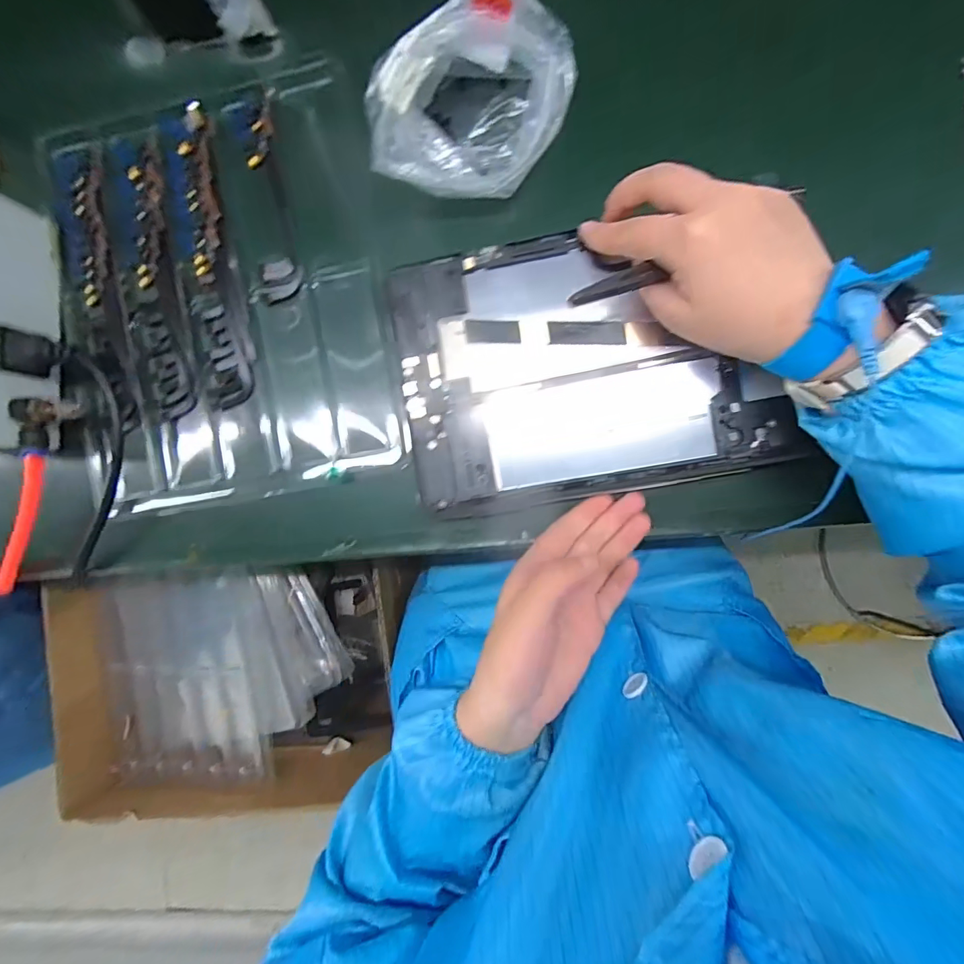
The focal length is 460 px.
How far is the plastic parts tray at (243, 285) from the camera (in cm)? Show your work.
Opposite edges: (190, 88), (258, 493)
Real span ≈ 28.0 cm
Span in pixels = √((258 − 190)² + (493 − 88)²) = 411 px
Distance from the camera = focal length × real span / span in pixels = 460 × 28.0 / 411 = 31.3 cm
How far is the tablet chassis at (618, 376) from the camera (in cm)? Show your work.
Opposite edges: (410, 445), (783, 386)
Real span ≈ 22.5 cm
Span in pixels = √((783 − 410)² + (445 − 386)²) = 378 px
Distance from the camera = focal length × real span / span in pixels = 460 × 22.5 / 378 = 27.4 cm
